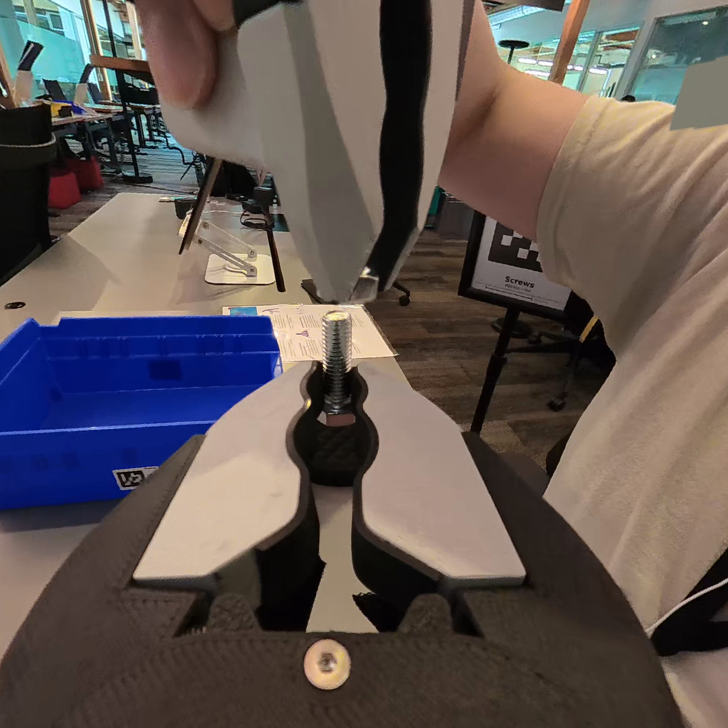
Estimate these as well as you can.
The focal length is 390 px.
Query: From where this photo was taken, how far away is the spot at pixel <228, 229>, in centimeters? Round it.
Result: 133cm
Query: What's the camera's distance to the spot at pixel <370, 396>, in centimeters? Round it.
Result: 11cm
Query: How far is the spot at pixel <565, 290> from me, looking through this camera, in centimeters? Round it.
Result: 82cm
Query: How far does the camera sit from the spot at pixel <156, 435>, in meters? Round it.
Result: 0.32m
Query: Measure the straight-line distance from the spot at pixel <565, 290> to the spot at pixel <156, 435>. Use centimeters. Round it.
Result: 79cm
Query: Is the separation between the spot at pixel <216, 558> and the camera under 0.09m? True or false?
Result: true
